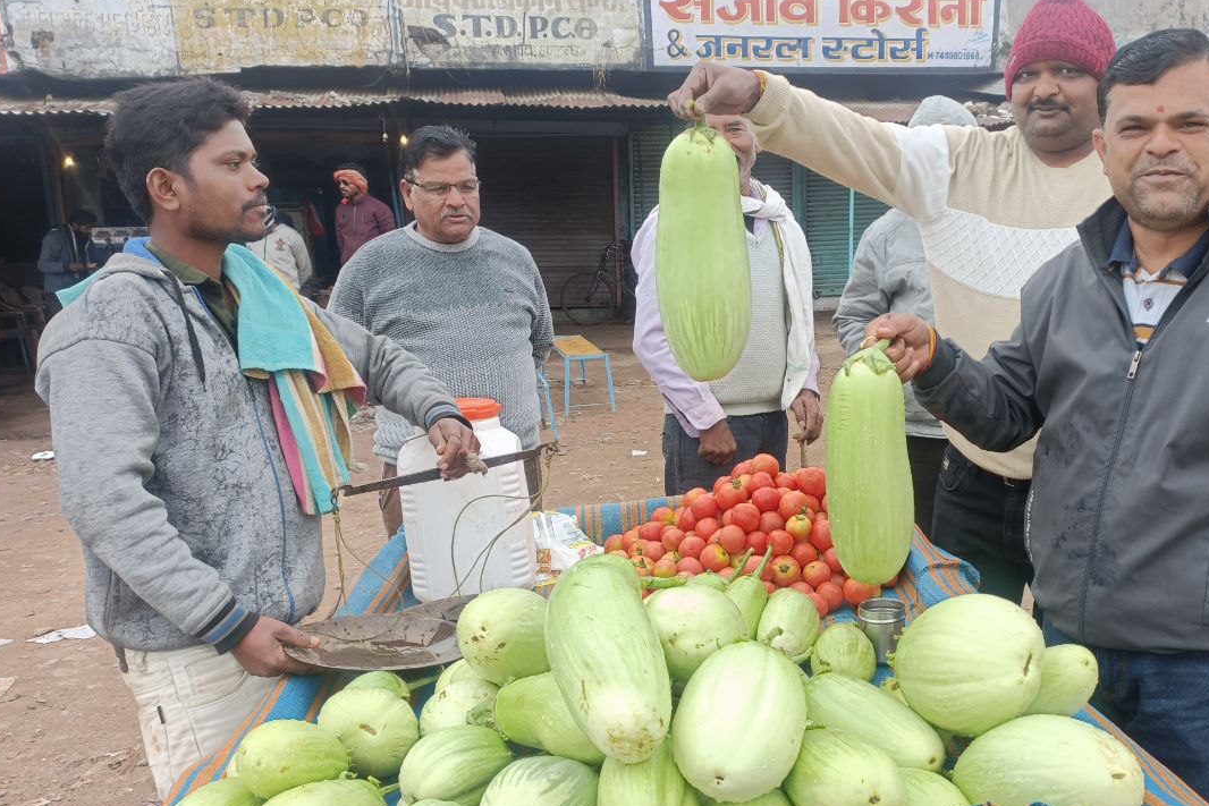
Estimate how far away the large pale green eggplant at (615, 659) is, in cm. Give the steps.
Endpoints: (579, 561), (646, 760)
Actual span ≈ 31.8 cm
Apparent span = sqrt((646 - 579)^2 + (760 - 561)^2) = 210 px
Focal length ≈ 900 px
Depth = focal length * actual span / apparent span = 900 * 31.8 / 210 = 136.3 cm
